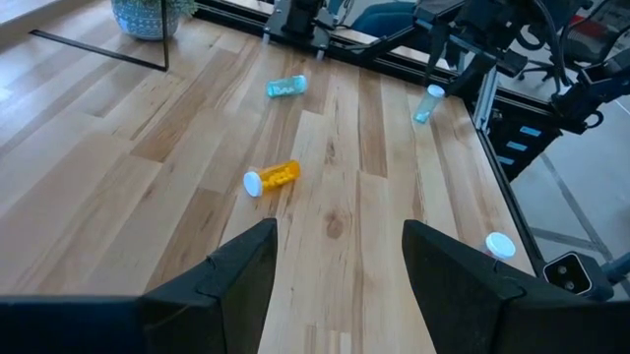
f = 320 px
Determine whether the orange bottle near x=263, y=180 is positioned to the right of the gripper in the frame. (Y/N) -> N.
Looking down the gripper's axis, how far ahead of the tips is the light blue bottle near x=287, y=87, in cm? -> 41.8
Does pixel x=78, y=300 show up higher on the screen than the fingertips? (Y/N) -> N.
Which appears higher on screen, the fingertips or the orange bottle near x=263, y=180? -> The orange bottle near x=263, y=180.
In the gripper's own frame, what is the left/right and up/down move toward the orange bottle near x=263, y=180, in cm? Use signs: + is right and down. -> [-7.0, 6.4]
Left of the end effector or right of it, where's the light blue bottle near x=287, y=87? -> left
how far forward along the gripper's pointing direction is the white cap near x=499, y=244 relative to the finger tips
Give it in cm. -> 17.4
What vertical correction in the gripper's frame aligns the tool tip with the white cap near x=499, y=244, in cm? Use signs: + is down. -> 11.0
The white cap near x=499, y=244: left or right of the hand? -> right
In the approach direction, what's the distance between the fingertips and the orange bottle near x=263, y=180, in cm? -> 23.0
